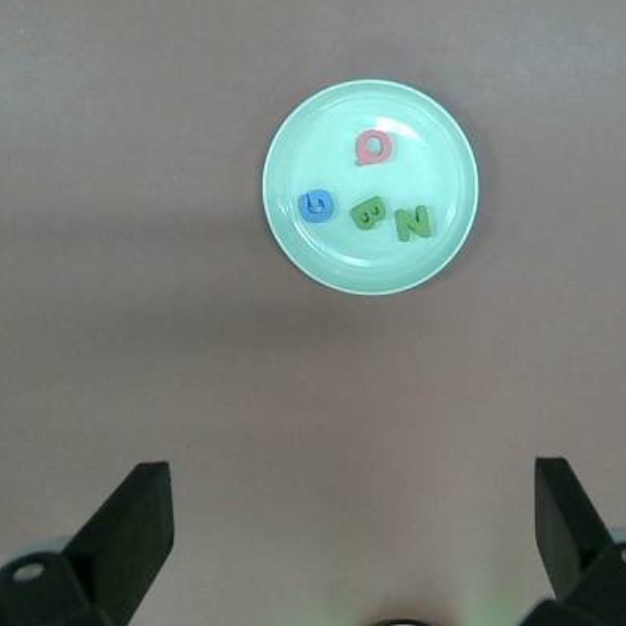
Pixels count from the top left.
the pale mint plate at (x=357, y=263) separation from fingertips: 43.7 cm
